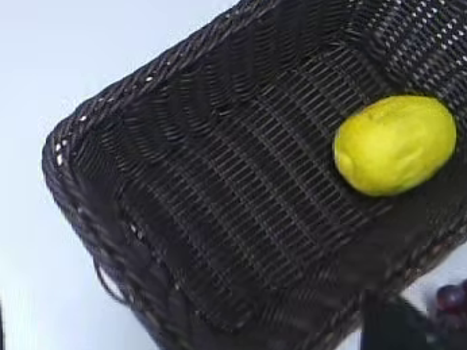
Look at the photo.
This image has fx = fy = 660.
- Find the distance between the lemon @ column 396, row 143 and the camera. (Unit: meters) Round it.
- About 0.46 meters
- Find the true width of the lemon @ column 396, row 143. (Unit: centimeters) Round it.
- About 9 centimeters
